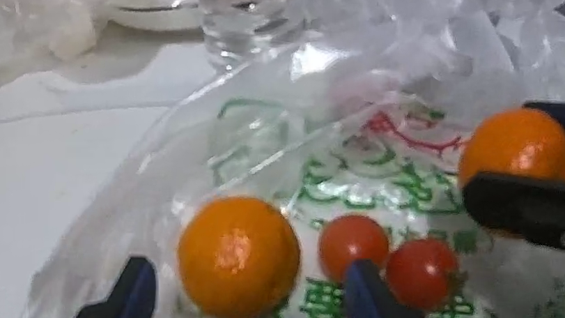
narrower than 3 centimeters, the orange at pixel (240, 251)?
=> No
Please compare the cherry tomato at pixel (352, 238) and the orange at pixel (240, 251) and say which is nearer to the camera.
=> orange
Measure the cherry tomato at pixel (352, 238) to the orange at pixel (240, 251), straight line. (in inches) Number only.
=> 1.8
